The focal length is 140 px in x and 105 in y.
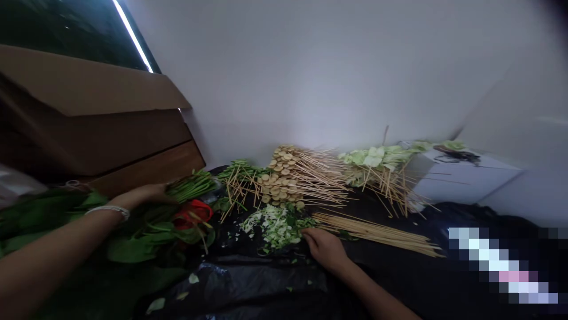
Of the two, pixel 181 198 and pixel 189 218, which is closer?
pixel 189 218

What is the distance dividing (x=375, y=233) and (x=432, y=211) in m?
0.228

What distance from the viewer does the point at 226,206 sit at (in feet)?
1.490

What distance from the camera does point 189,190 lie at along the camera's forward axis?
1.501ft

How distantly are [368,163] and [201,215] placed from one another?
593mm

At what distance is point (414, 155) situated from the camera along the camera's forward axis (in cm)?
48.1

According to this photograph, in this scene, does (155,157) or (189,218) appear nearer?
(189,218)

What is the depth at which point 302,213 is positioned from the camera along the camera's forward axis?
0.451 m

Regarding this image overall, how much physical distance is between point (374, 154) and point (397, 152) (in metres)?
0.075

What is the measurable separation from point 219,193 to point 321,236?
0.409m

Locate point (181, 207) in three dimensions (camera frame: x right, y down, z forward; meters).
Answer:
(-0.332, 0.185, 0.427)

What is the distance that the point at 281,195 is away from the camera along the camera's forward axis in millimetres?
477

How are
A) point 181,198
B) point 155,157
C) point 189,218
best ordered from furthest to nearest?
point 155,157 → point 181,198 → point 189,218

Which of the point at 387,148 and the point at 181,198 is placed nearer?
the point at 181,198

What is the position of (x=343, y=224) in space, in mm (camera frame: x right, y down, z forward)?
(162, 246, 409)

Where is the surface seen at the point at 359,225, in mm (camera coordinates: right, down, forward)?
(207, 246, 407)

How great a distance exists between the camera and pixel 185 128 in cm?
60.2

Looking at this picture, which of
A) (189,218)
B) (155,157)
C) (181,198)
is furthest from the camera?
(155,157)

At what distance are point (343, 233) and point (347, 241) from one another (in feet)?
0.082

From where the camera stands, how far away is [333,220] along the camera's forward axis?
42.3 cm

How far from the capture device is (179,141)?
0.584m

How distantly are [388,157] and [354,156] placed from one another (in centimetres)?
11.4

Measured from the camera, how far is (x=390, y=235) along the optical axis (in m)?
0.373
